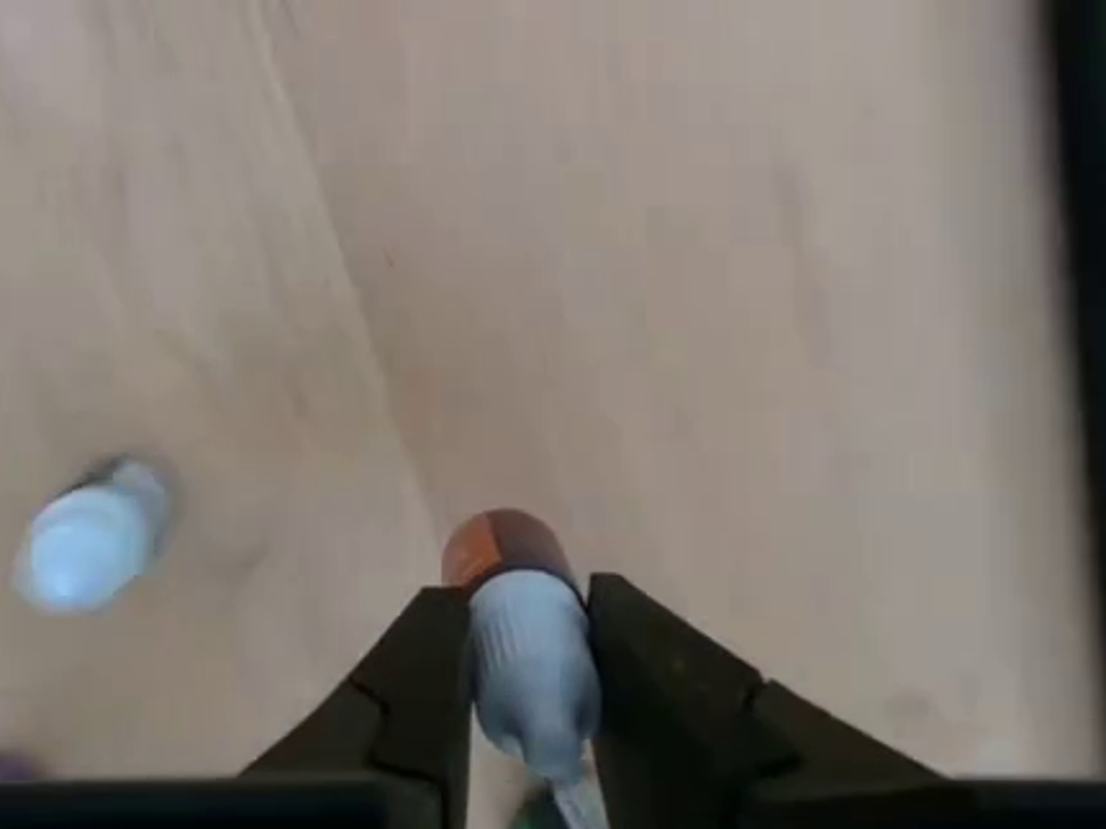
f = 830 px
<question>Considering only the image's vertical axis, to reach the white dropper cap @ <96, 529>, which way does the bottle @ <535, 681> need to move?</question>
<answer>up</answer>
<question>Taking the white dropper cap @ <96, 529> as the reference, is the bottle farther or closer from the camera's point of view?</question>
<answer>closer</answer>
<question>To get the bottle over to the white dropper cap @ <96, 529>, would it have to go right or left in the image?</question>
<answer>left</answer>
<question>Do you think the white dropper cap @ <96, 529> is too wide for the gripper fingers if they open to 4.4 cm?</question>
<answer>no</answer>
